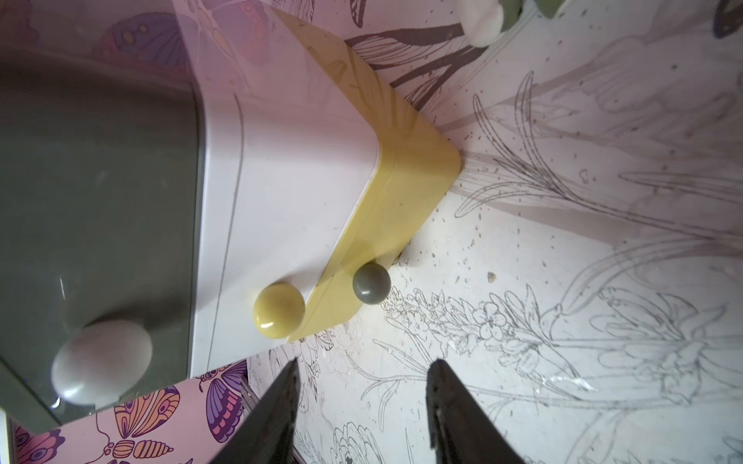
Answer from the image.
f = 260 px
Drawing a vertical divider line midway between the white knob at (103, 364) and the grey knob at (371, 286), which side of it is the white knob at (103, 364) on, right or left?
left

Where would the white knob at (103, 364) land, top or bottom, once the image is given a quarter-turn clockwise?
top

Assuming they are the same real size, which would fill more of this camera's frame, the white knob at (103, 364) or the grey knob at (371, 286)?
the white knob

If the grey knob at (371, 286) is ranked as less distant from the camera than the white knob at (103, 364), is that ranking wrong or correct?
wrong

